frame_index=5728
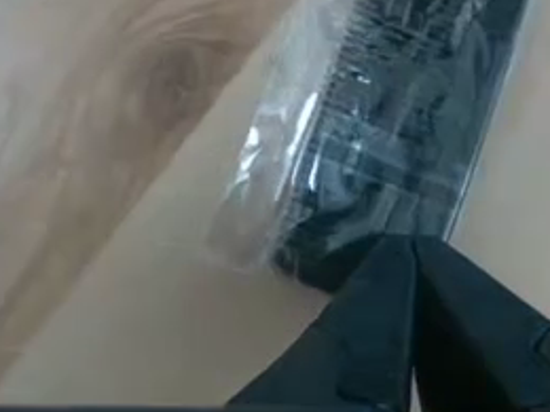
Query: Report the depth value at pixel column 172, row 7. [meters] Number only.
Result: 0.108
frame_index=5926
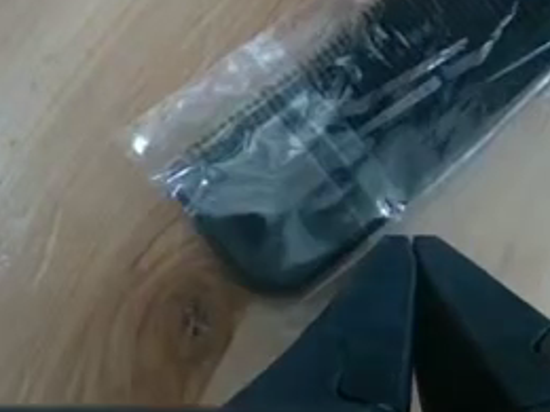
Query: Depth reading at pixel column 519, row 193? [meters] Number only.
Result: 0.118
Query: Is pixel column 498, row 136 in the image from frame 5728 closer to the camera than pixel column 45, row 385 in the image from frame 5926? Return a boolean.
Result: False
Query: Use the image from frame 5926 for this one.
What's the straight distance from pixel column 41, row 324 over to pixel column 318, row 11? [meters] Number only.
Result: 0.063
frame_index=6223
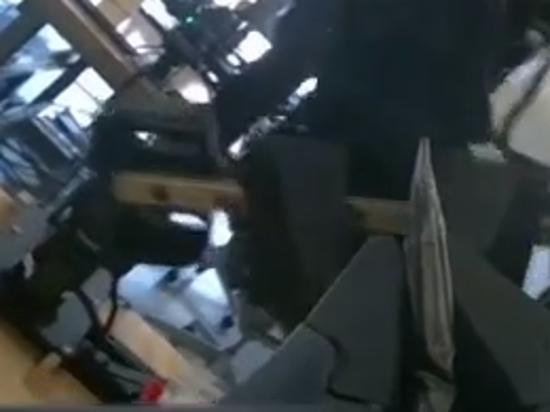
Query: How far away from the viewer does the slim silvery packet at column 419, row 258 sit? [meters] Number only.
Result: 0.088
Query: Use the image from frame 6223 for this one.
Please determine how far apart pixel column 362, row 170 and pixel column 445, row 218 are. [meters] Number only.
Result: 0.036
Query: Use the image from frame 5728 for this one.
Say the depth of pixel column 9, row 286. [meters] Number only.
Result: 0.104
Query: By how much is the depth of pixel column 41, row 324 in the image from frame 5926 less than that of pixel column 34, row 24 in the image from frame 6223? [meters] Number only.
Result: 1.745
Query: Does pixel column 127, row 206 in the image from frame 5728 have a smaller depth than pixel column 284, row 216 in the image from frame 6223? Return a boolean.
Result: True
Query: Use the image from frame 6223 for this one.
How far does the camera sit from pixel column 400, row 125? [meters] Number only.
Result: 0.210
